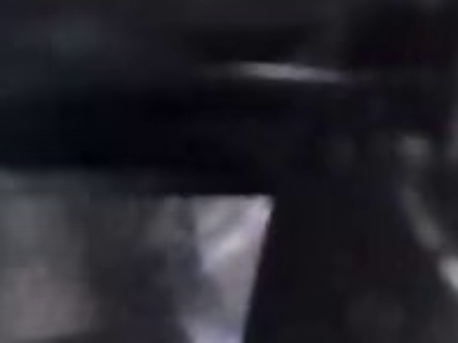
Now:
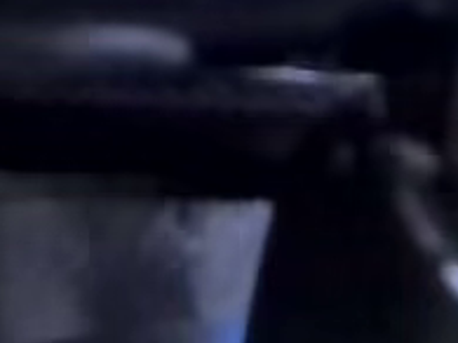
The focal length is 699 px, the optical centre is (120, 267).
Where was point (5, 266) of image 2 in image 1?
moved
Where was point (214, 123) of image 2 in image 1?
on the gripper
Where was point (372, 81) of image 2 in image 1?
on the gripper
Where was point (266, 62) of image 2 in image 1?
on the gripper
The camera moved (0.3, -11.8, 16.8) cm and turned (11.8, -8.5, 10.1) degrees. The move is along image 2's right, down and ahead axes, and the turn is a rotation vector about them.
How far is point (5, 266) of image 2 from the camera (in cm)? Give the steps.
In image 1: it moved, so can't triangulate
Depth by eye ≈ 8.5 cm
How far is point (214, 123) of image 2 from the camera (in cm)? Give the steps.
In image 1: it moves with the camera, so can't triangulate
Depth by eye ≈ 6.6 cm
